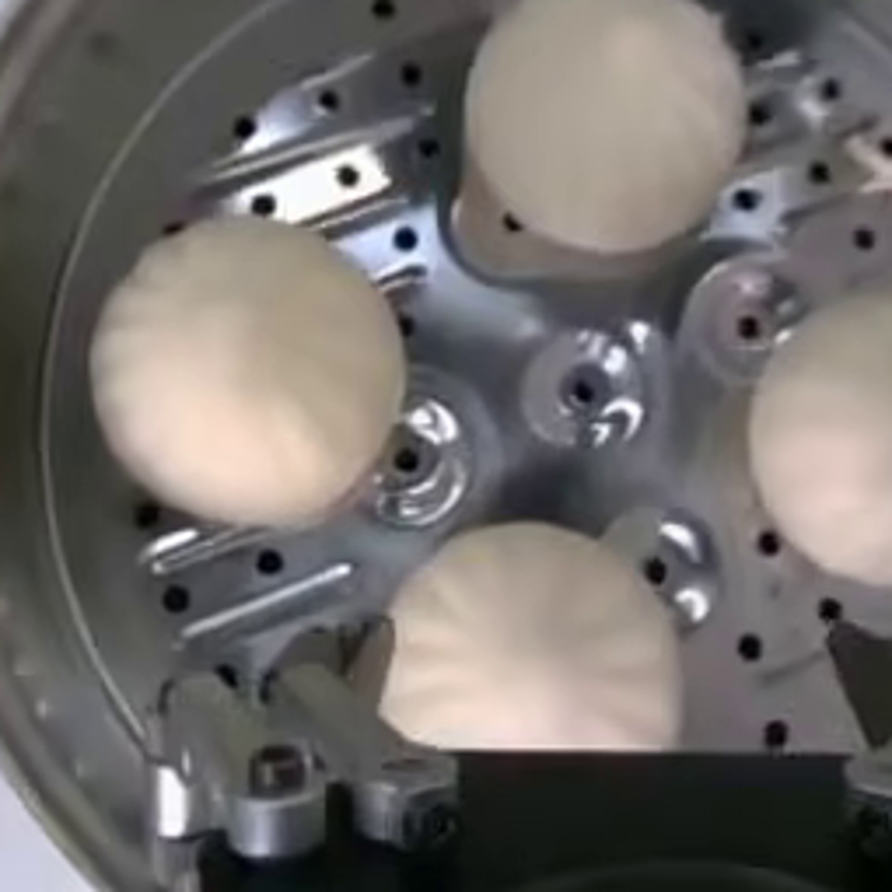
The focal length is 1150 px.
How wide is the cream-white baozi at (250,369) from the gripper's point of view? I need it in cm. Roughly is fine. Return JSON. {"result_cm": 7}
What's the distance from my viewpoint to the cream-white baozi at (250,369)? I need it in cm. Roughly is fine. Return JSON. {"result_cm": 26}
